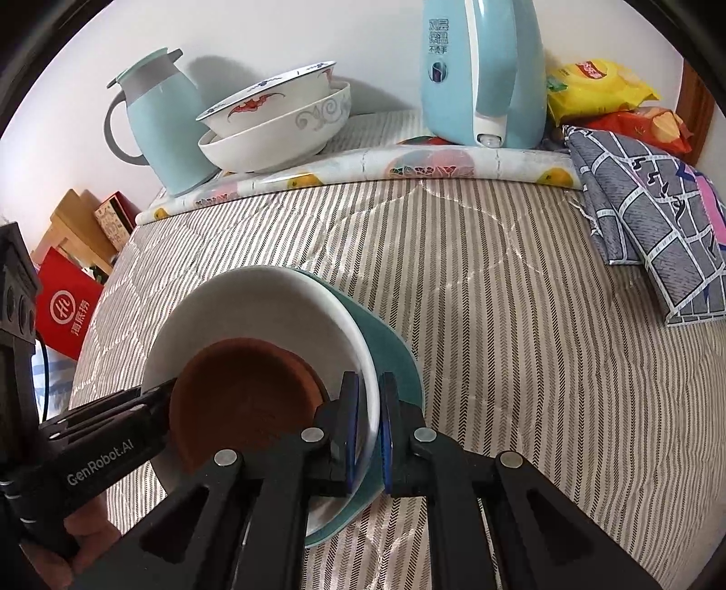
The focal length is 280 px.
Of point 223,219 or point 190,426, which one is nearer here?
point 190,426

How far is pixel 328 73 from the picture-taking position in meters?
0.22

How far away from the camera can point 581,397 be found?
0.431 feet

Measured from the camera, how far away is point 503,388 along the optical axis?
147mm

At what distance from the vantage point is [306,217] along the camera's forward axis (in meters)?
0.25

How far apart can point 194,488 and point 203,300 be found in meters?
0.10

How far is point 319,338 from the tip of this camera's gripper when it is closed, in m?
0.03

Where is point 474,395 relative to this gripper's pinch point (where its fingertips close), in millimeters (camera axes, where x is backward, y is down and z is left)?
(-20, 13, -60)

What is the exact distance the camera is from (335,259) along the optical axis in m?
0.21

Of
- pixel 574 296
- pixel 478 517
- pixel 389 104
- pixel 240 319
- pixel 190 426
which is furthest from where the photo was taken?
pixel 389 104

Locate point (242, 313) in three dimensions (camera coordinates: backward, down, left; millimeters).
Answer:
(-140, 2, 68)

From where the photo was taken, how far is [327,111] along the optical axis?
0.737 ft

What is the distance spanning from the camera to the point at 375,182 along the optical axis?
0.823 feet

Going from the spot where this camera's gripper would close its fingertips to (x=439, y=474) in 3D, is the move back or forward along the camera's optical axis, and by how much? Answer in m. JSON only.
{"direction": "back", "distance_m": 0.068}

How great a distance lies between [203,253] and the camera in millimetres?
258

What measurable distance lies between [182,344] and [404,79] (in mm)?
414

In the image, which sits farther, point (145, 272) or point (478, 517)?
point (145, 272)

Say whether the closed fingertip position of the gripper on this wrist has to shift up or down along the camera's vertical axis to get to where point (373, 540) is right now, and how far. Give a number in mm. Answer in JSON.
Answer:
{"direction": "down", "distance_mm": 95}

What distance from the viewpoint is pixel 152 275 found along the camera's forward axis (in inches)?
10.60

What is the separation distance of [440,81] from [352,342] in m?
0.26

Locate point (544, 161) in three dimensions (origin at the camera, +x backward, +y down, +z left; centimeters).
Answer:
(-19.2, -13.5, -16.0)

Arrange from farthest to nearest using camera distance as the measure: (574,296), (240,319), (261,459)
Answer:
(574,296) → (240,319) → (261,459)

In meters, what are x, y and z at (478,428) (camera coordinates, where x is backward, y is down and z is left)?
(-0.140, 0.068, -0.063)

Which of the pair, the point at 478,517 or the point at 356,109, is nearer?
the point at 478,517

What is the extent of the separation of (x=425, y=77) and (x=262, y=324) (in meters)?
0.28

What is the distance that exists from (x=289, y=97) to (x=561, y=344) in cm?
31.1

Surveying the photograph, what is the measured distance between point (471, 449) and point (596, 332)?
120mm
